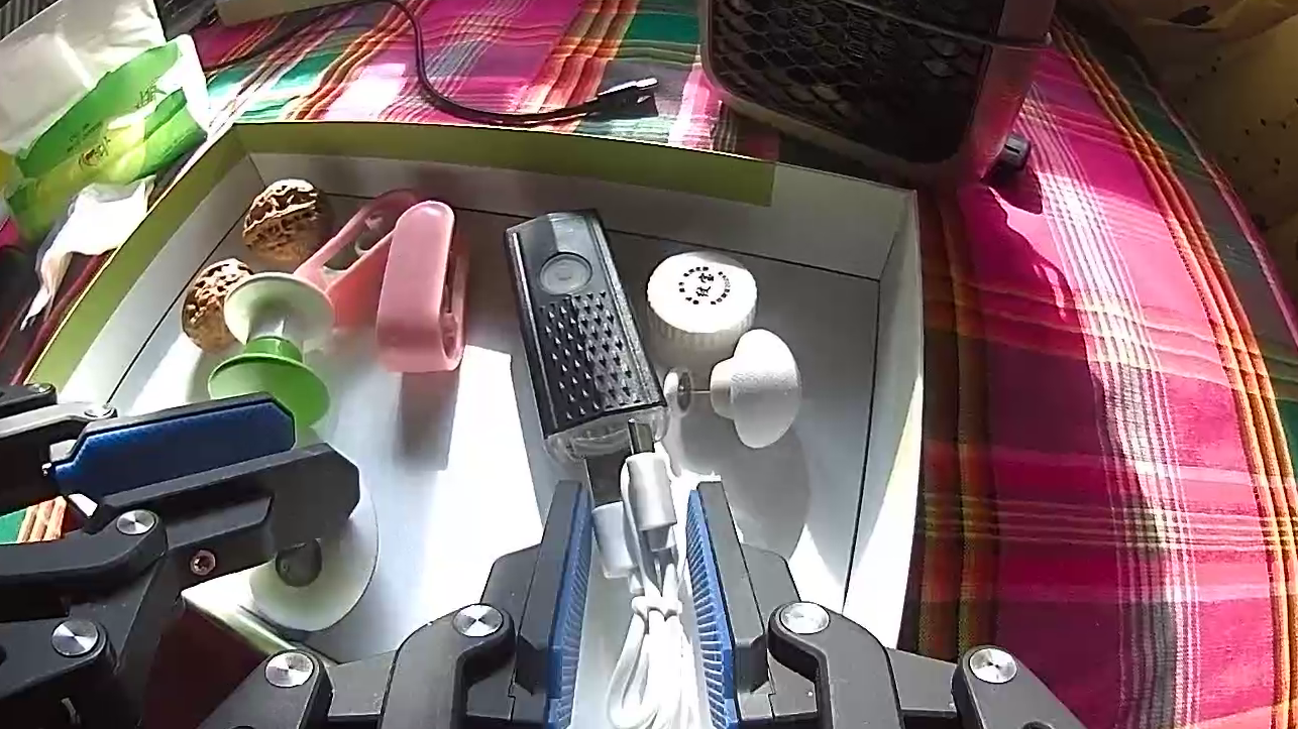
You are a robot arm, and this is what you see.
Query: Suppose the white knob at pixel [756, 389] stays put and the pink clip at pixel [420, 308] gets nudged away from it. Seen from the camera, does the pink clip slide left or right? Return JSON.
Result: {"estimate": "left"}
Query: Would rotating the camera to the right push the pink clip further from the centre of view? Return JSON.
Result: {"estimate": "yes"}
